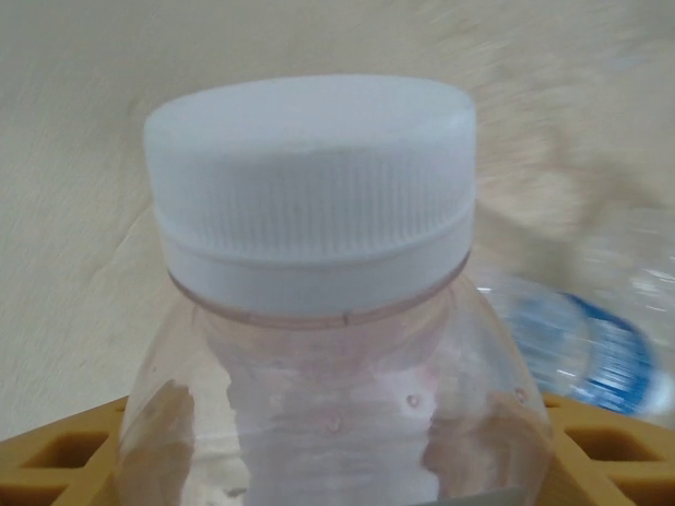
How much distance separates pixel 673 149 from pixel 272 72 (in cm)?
27.9

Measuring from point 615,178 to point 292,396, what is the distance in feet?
0.959

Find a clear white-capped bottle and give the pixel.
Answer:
(315, 197)

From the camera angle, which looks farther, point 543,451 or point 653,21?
point 653,21

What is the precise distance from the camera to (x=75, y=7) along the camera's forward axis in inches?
6.72

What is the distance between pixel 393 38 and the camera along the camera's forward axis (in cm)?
21.9

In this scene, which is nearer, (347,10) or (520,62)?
(347,10)

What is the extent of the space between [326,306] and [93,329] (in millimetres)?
159

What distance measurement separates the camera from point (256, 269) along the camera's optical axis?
61mm

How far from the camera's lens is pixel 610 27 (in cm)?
26.7

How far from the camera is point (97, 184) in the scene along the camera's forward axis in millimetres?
178

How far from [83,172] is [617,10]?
1.056 feet

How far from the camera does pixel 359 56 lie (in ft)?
0.699

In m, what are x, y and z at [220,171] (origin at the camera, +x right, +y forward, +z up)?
(-0.016, 0.058, 0.011)

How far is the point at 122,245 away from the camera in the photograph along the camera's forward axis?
0.183m

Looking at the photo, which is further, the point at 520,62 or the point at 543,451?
the point at 520,62

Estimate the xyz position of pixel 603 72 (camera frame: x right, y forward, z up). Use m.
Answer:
(0.168, 0.267, 0.114)

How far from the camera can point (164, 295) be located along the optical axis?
0.623ft
